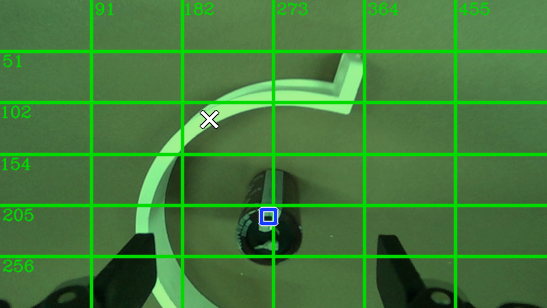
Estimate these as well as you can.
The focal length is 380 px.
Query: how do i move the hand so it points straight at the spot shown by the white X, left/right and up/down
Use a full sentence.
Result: Pointing the fingers straight at the spot shown by the white X calls for a shift of 2.7 cm left and 5.8 cm up.
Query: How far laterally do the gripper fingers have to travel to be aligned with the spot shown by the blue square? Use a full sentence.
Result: Taken left-right from the claw, the spot shown by the blue square is located 0.1 cm right.
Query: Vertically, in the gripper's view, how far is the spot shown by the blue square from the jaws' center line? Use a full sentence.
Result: In the tool frame, the up-or-down offset from the tool line to the spot shown by the blue square is 1.9 cm up.
